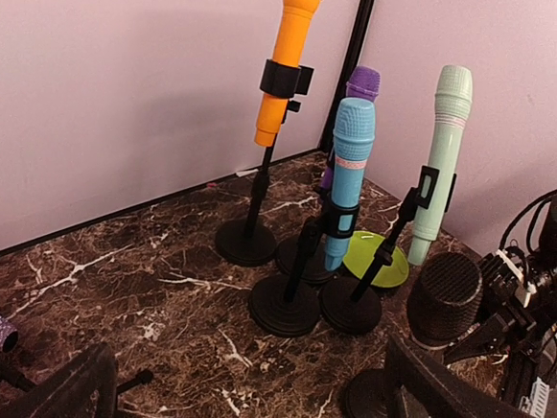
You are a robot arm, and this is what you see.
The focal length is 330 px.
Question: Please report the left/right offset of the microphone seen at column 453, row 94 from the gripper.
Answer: 22.5 centimeters right, approximately.

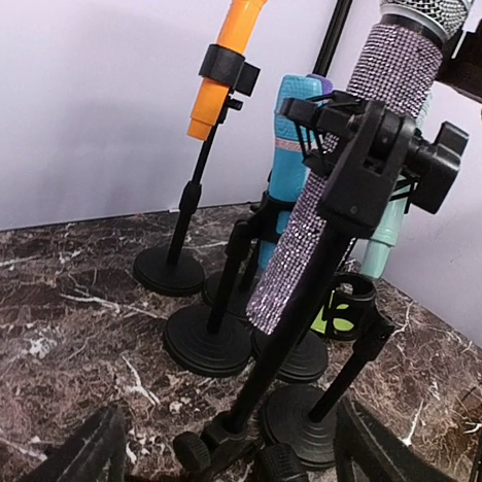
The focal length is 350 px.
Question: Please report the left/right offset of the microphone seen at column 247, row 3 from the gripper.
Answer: 2.4 centimeters right, approximately.

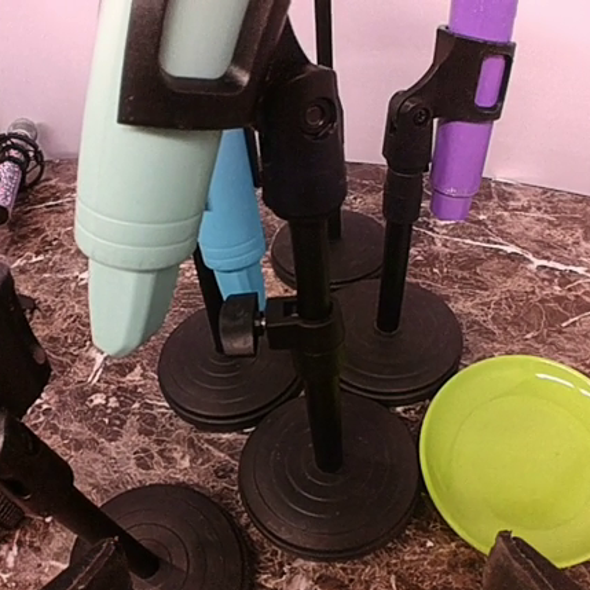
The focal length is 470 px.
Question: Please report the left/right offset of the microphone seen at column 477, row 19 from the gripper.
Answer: 8.0 centimeters right, approximately.

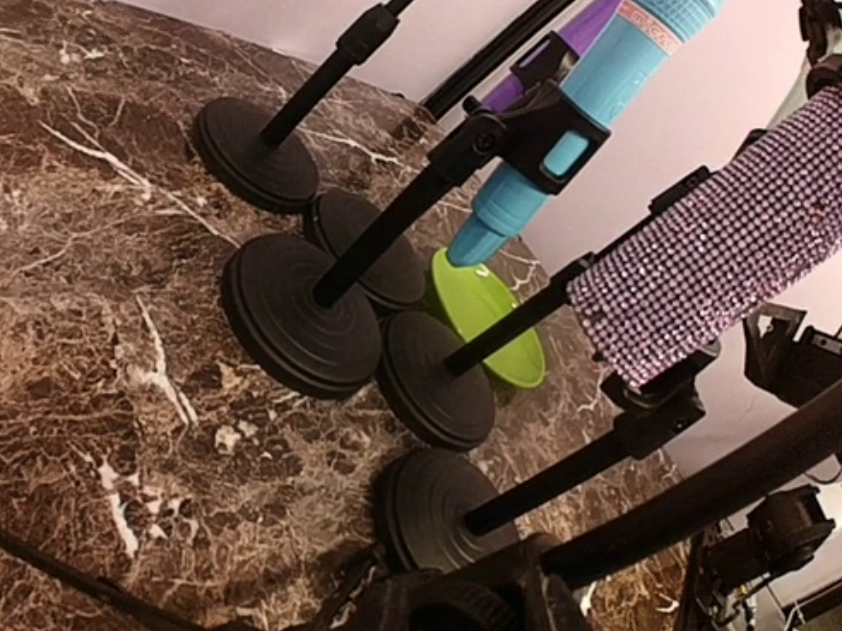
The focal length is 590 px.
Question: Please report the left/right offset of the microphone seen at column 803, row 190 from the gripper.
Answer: 8.4 centimeters right, approximately.

